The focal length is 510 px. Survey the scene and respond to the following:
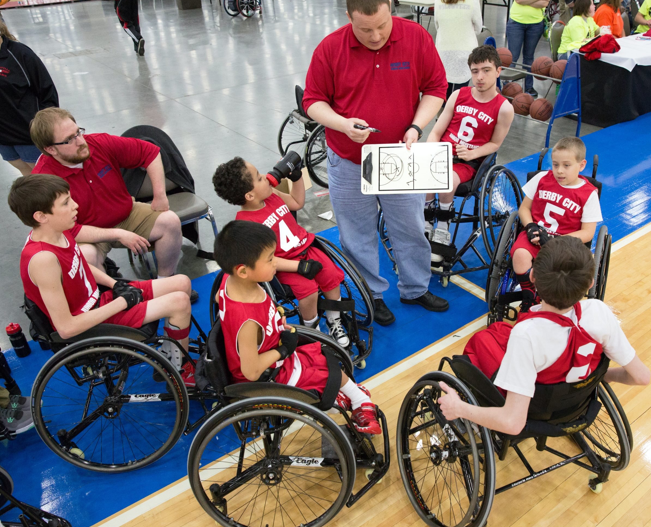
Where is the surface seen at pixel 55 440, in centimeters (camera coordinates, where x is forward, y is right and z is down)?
(215, -114, 75)

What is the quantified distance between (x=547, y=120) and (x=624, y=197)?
1465mm

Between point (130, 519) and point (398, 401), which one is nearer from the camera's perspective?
point (130, 519)

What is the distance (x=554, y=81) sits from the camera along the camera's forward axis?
518 cm

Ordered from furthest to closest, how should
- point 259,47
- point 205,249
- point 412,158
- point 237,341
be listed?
1. point 259,47
2. point 205,249
3. point 412,158
4. point 237,341

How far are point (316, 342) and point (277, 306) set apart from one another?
214mm

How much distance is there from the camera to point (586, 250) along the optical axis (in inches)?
61.0

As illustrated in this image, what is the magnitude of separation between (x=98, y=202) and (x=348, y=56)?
1.47 m

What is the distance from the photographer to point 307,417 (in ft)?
5.44

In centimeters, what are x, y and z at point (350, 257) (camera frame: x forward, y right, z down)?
(283, 14, -3)

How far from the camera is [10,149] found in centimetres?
349

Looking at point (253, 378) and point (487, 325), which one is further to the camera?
point (487, 325)

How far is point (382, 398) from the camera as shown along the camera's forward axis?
243 cm

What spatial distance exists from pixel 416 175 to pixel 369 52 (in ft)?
1.97

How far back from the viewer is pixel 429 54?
2.38 m

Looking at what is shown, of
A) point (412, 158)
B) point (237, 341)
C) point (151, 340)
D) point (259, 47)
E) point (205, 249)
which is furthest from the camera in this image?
point (259, 47)

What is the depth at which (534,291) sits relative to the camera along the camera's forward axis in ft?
8.18

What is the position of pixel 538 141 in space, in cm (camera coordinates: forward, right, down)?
(512, 212, -121)

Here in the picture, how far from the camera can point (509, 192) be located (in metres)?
3.89

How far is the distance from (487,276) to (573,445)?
1117mm

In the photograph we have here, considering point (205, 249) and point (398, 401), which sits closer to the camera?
point (398, 401)

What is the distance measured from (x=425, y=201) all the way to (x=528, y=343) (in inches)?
70.1

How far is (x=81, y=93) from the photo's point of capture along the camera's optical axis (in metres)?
6.94
